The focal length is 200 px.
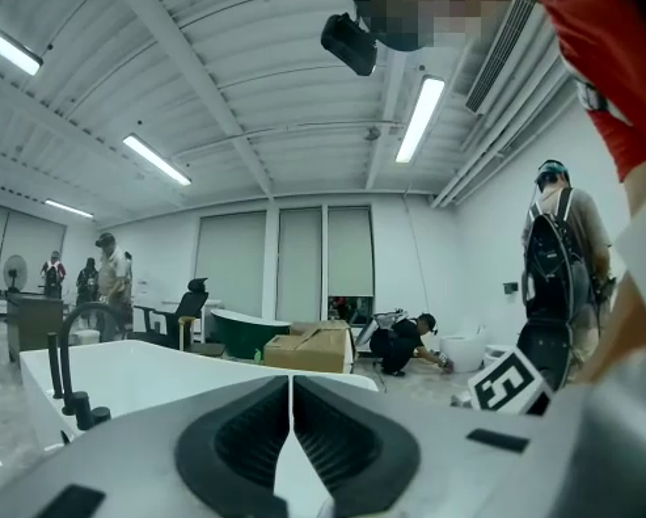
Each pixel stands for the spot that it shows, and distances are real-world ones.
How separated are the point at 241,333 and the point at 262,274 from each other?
1.162 metres

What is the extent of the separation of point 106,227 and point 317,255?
5938mm

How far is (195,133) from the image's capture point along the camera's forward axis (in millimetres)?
2090

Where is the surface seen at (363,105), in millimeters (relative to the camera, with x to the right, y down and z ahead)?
(506, -1706, 1959)

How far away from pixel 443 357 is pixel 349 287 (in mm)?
1776

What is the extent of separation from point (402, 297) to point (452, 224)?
1627 mm

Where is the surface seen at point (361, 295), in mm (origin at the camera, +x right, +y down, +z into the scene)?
(644, 608, 3305)

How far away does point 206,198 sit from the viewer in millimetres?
3493

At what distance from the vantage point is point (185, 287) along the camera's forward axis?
3.229 meters

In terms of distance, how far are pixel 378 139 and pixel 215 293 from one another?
11.771 feet

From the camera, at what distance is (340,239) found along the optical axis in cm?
349.3

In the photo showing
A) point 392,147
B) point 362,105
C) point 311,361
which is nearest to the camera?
point 311,361

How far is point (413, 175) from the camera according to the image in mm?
3206

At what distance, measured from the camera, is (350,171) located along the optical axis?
3229 millimetres

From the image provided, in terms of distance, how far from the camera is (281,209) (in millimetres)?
3603

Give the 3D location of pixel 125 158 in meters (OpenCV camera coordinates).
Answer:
(-3.053, -1.742, 2.046)

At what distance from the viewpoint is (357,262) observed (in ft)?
11.186

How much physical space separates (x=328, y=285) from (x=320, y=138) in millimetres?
2241

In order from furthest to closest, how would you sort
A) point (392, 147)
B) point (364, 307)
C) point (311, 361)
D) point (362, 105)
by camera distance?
1. point (364, 307)
2. point (392, 147)
3. point (362, 105)
4. point (311, 361)

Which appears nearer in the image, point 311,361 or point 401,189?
point 311,361

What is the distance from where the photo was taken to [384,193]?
3.555m

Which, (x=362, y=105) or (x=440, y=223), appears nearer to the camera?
(x=362, y=105)
